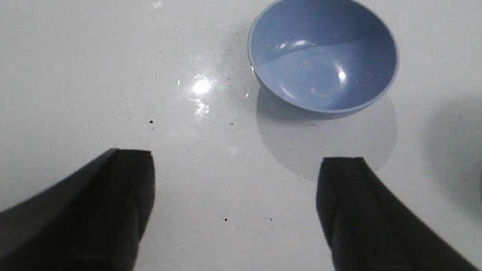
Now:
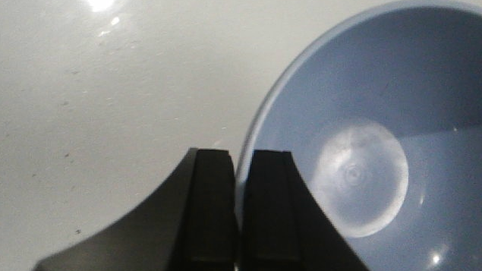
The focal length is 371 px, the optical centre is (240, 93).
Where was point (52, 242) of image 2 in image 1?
[216, 128]
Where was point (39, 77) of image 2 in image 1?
[221, 32]
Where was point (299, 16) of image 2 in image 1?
[405, 15]
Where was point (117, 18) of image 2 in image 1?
hidden
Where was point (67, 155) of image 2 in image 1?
[232, 78]
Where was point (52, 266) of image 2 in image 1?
on the gripper
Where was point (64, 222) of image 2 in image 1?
[226, 118]
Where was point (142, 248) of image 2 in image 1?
on the gripper
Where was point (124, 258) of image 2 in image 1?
on the gripper
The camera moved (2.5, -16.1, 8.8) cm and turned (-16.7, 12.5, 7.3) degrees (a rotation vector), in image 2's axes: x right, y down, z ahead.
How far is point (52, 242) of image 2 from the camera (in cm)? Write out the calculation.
Same point in image 1: (216, 128)
Lens distortion: small
Corrected for the turn = (216, 128) rotated by (16.7, -12.5, -7.3) degrees = (129, 26)
Shift in y = 26 - 242 = -216 px
Pixels from centre = 26 - 93 = -67 px
Depth = (focal length × move down - pixels from centre × move ahead) / shift = (371 × (-16.1) - (-67) × 8.8) / (-216) = (-5973.1 - (-589.6)) / (-216) = -5383.5 / (-216) = 24.9 cm
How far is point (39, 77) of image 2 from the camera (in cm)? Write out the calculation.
Same point in image 1: (221, 32)
Lens distortion: small
Corrected for the turn = (221, 32) rotated by (16.7, -12.5, -7.3) degrees = (115, -84)
Shift in y = -84 - 77 = -161 px
Pixels from centre = -84 - 93 = -177 px
Depth = (focal length × move down - pixels from centre × move ahead) / shift = (371 × (-16.1) - (-177) × 8.8) / (-161) = (-5973.1 - (-1557.6)) / (-161) = -4415.5 / (-161) = 27.4 cm
